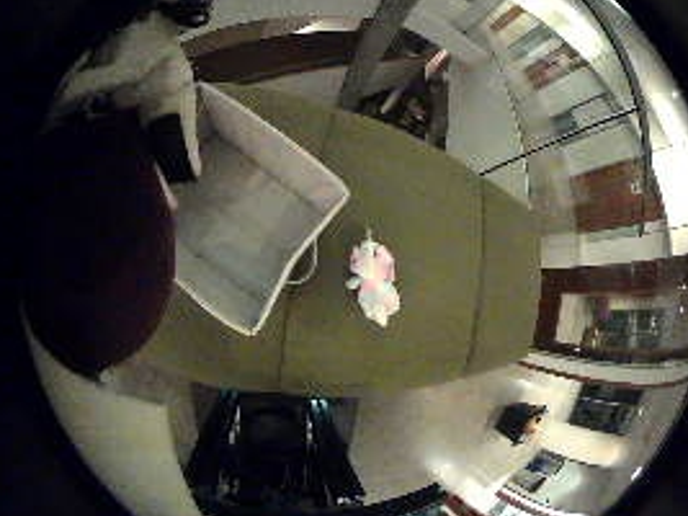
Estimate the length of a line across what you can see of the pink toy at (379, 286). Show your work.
Physical size ≈ 13.1 cm
Opposite edges: (351, 254), (397, 306)
Size in the image = √((397 − 351)² + (306 − 254)²) = 69 px
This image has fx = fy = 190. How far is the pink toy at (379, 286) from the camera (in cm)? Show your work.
Distance from the camera = focal length × physical size / size in the image = 190 × 13.1 / 69 = 36.1 cm
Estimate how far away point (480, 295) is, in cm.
57.8
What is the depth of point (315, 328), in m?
0.385
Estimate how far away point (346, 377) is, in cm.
40.0
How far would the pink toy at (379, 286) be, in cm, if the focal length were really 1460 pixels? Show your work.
Distance from the camera = focal length × physical size / size in the image = 1460 × 13.1 / 69 = 277.2 cm
